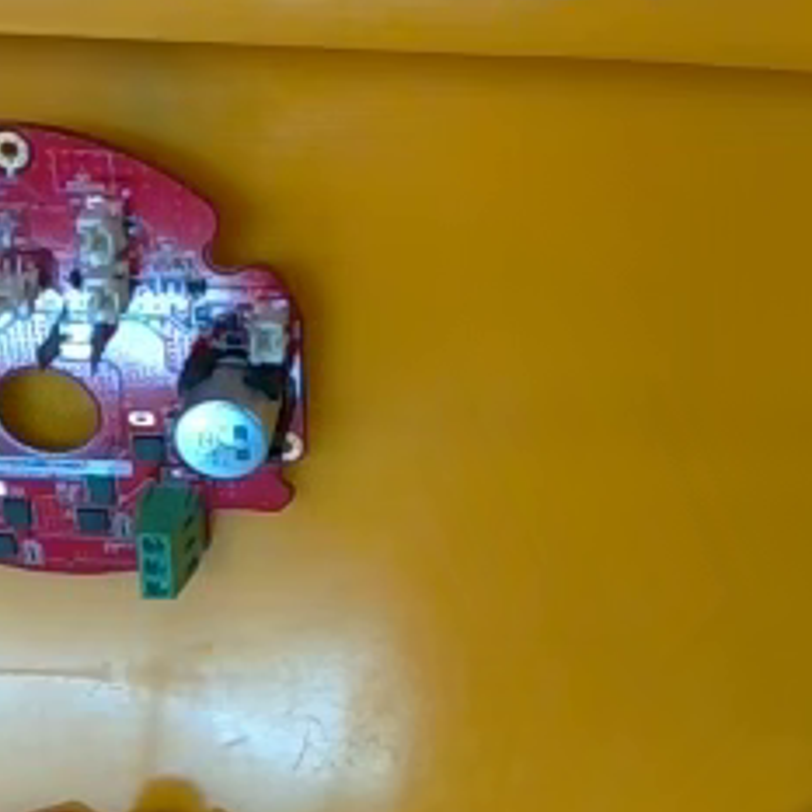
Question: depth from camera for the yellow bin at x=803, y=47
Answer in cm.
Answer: The camera is 16.6 cm from the yellow bin at x=803, y=47.

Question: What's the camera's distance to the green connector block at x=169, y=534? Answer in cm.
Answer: Somewhere near 23.9 cm.

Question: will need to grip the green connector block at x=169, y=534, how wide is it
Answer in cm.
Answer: Maybe 1.2 cm.

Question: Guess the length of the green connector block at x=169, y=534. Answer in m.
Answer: 0.020 m or so.

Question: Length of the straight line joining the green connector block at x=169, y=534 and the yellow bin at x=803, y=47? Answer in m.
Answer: Roughly 0.141 m.

